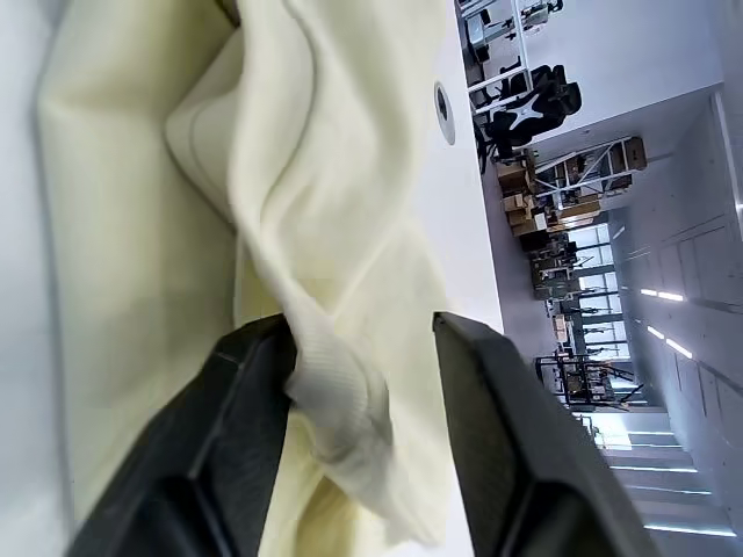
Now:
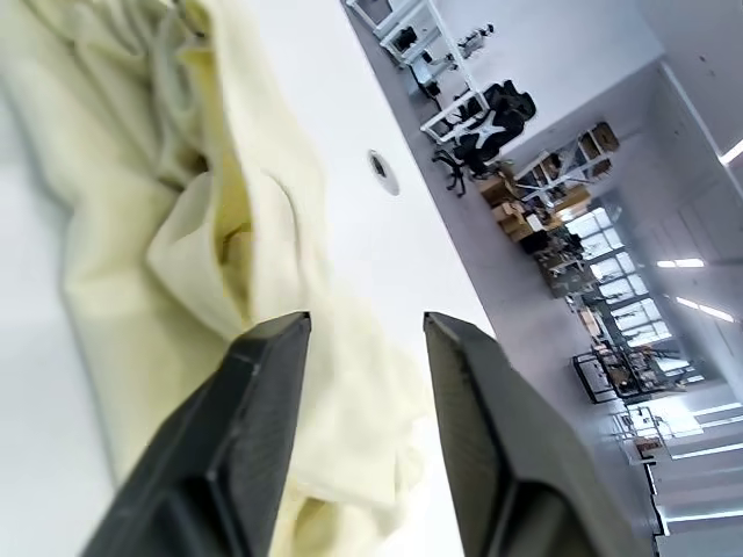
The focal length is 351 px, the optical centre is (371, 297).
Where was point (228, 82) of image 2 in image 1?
out of view
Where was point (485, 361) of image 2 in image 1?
on the gripper
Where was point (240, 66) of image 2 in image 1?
out of view
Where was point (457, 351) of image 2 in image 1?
on the gripper
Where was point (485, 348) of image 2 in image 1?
on the gripper
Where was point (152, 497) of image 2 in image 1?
on the gripper
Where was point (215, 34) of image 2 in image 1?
out of view
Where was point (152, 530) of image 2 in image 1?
on the gripper
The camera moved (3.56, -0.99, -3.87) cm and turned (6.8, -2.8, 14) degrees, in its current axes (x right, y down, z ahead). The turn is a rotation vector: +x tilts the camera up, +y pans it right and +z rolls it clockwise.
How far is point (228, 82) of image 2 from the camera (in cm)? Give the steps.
Same point in image 1: out of view, so can't triangulate
Estimated depth ≈ 13.9 cm
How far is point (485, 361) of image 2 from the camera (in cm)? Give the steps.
Same point in image 1: it moves with the camera, so can't triangulate
Estimated depth ≈ 7.0 cm
